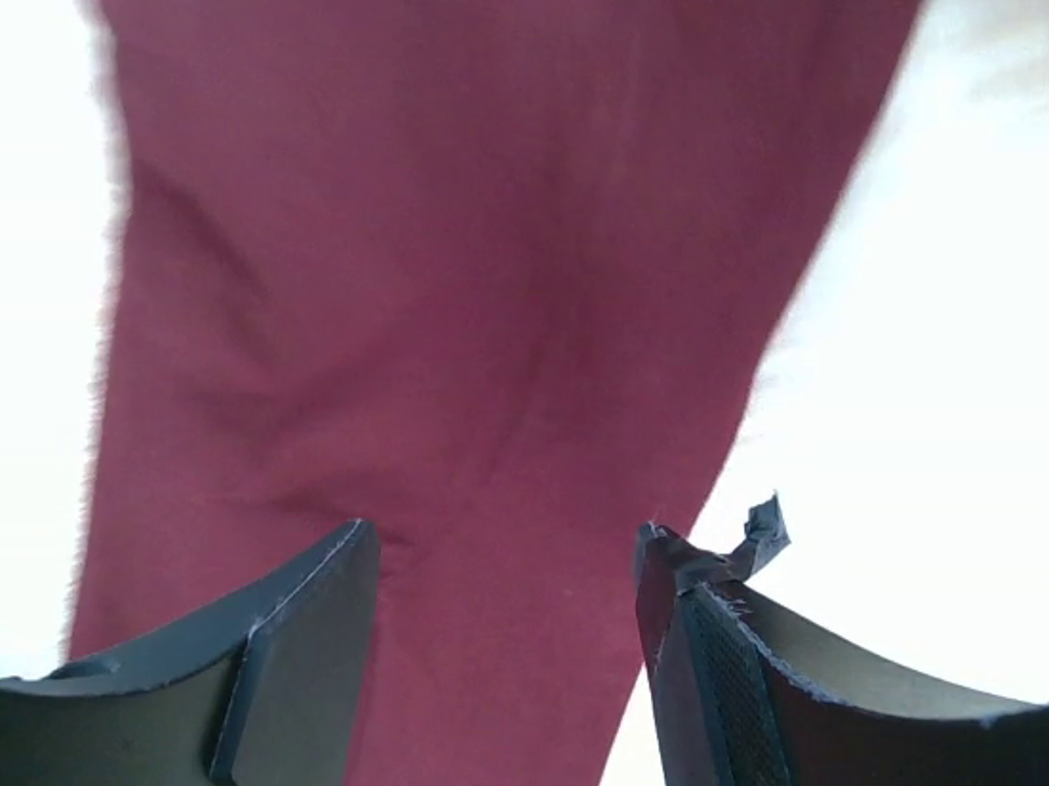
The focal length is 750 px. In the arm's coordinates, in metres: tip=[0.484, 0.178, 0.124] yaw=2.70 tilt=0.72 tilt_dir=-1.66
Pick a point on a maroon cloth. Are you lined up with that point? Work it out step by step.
Maroon cloth: pixel (465, 257)
Where the gripper would land if it went straight down: (596, 453)
Offset right in the picture ~ -0.042 m
Offset up in the picture ~ 0.061 m
Picture right, in the arm's axes = (cos(yaw), sin(yaw)) = (cos(2.70), sin(2.70)) = (-0.904, 0.427)
Picture up, in the arm's axes = (-sin(yaw), cos(yaw)) = (-0.427, -0.904)
Move = offset right * picture right + offset up * picture up = -0.042 * (-0.904, 0.427) + 0.061 * (-0.427, -0.904) = (0.012, -0.073) m
Target = tip + move = (0.484, 0.178) + (0.012, -0.073) = (0.496, 0.105) m
Length of the move = sqrt(0.012**2 + (-0.073)**2) = 0.074 m
Lined up (within 0.02 m)? 0.074 >= 0.02, so no
